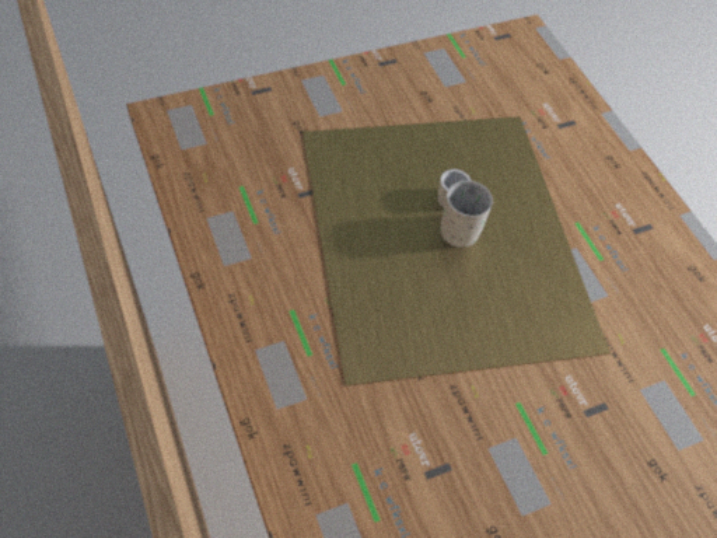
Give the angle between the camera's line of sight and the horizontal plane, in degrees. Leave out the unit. 56
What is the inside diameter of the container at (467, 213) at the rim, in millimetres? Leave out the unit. 66
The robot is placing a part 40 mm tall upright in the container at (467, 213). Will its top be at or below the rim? Yes.
